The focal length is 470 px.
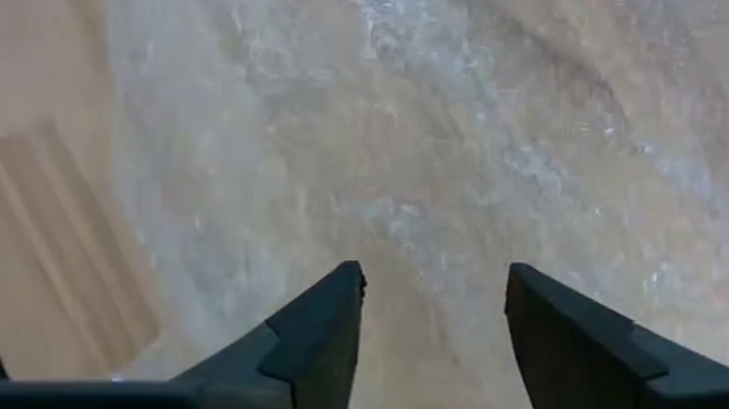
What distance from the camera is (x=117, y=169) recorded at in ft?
0.517

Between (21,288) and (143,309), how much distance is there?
35mm

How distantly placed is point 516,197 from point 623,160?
4.8 cm

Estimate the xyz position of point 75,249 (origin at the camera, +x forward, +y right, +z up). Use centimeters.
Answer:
(15.1, -8.8, -1.4)

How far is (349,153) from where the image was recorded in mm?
165

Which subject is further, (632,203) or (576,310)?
(632,203)

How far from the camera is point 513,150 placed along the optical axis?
171 mm

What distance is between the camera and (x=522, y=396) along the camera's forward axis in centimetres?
15.2

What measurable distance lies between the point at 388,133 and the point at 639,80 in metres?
0.107

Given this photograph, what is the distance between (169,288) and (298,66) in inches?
3.37

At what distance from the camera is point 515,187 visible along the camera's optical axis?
168 mm

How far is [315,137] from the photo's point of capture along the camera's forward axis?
0.165 m

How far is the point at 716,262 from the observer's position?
16.9cm

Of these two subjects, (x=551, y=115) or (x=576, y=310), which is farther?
(x=551, y=115)

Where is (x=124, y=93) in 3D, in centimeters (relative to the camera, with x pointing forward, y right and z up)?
(16.3, -7.9, 3.6)

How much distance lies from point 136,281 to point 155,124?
5.1cm

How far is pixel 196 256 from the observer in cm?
15.4

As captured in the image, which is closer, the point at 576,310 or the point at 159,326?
the point at 576,310

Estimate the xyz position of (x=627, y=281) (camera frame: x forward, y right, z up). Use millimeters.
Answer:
(164, 96, -28)

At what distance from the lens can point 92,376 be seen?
0.144m

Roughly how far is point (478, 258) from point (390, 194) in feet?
0.125
